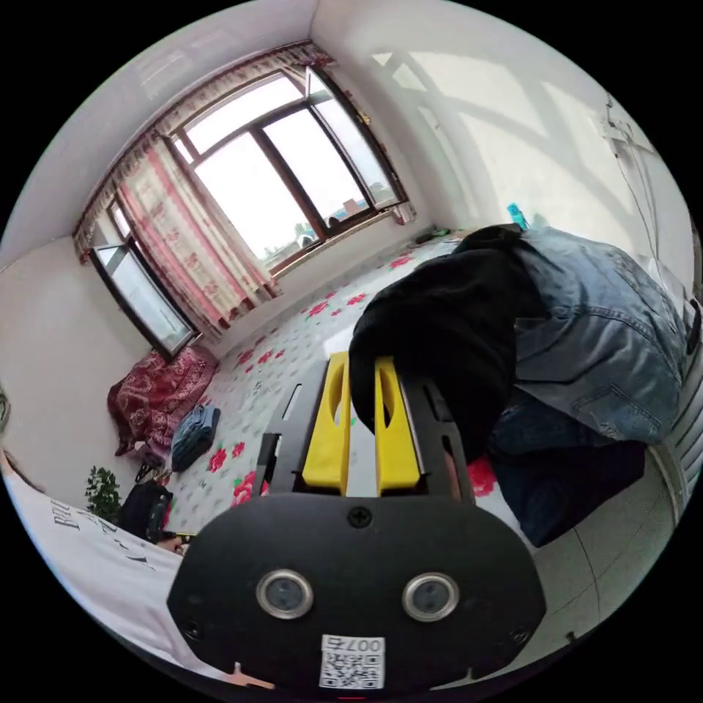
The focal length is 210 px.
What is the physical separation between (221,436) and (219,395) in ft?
2.011

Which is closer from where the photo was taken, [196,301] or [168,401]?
[168,401]

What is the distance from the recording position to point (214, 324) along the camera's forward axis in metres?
2.014

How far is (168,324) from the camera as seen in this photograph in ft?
6.220

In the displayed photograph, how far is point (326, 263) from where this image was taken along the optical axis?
7.287ft

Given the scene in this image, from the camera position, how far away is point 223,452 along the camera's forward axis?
0.967 meters

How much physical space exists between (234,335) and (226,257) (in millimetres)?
889

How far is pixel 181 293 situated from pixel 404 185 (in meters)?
2.918

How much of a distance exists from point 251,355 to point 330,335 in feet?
3.172

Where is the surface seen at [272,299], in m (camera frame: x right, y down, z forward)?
(-0.846, -0.631, 2.116)

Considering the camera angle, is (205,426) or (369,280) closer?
(205,426)

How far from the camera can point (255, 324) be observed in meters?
2.233

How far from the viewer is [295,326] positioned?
1847 mm

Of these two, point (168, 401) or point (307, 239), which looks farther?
point (307, 239)

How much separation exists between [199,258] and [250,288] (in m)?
0.688

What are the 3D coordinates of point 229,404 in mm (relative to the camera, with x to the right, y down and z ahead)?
(-887, 348, 1355)

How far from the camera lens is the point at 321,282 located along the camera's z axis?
228.3 centimetres

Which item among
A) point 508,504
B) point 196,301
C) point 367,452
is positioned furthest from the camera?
point 196,301

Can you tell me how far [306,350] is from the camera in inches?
54.56

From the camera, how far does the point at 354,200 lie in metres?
2.101

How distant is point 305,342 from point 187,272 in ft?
5.419

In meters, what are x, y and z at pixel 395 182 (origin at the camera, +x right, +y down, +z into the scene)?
(0.557, -2.083, 1.898)

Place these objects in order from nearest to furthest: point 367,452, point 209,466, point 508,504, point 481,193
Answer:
point 508,504 < point 367,452 < point 209,466 < point 481,193
